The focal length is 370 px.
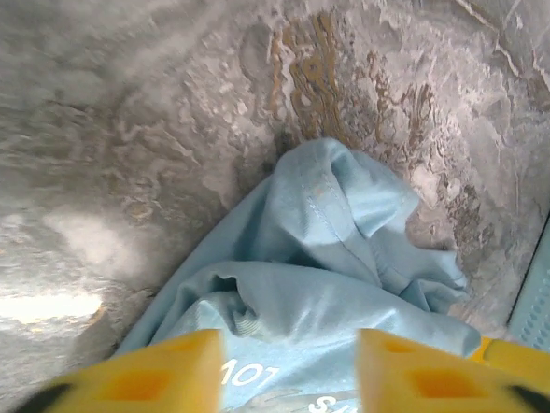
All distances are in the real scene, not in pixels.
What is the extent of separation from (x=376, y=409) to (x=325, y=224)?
5.9 centimetres

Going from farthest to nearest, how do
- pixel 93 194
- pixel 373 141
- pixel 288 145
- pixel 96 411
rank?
1. pixel 373 141
2. pixel 288 145
3. pixel 93 194
4. pixel 96 411

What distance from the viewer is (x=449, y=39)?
14.9 cm

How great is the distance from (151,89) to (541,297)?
454 mm

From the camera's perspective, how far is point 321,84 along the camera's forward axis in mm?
123

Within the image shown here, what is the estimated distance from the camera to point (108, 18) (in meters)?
0.083

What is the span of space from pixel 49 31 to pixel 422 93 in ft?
0.443

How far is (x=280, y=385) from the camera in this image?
14.9 centimetres

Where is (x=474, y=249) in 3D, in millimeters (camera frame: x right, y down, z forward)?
(152, 33, 274)

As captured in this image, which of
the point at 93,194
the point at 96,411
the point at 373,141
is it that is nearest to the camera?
the point at 96,411

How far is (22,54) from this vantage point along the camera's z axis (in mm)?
77

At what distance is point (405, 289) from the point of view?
200mm

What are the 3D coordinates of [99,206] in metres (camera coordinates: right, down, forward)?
(-0.048, 0.000, 0.101)

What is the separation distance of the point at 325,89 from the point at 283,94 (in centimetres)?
1.7

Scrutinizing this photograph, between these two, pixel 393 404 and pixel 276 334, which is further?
pixel 276 334

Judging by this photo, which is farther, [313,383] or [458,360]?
[313,383]

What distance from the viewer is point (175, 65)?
9.5 cm

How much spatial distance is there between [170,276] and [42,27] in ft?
0.257

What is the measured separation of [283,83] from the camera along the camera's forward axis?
115mm

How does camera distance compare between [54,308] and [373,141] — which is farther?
[373,141]

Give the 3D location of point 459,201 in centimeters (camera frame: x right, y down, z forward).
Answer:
(11.3, -0.3, 22.1)

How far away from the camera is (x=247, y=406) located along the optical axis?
15.6cm
